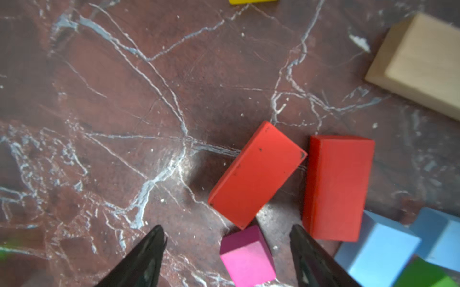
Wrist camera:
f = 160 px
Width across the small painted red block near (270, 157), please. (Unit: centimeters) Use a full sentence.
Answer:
To grasp the small painted red block near (270, 157), the gripper must open about 3.0cm.
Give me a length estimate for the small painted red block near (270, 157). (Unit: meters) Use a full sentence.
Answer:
The maximum extent of the small painted red block near (270, 157) is roughly 0.058m.
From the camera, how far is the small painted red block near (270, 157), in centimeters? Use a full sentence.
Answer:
The small painted red block near (270, 157) sits 9.1cm from the camera.
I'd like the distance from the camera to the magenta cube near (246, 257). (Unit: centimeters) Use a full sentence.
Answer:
Looking through the camera, the magenta cube near (246, 257) is about 10.8cm away.
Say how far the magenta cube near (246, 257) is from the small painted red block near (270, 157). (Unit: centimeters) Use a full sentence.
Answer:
The distance separating the magenta cube near (246, 257) and the small painted red block near (270, 157) is roughly 6.8cm.
